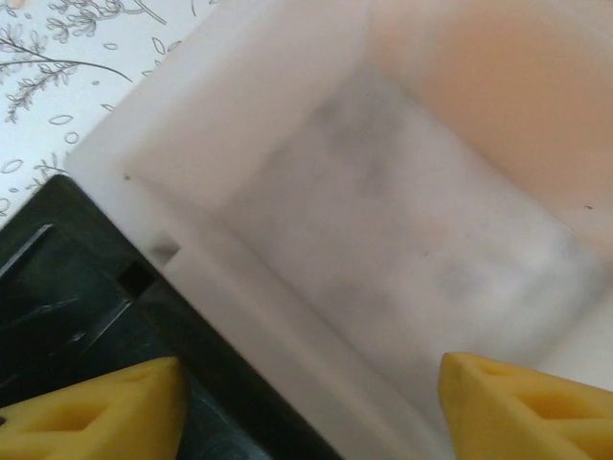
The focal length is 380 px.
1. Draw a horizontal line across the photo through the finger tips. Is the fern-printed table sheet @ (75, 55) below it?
no
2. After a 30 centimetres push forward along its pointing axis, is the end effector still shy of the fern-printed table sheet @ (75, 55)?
no
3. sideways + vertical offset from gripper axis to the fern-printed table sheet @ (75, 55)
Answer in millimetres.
left 115 millimetres, then up 73 millimetres
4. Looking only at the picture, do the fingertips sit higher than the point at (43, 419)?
yes
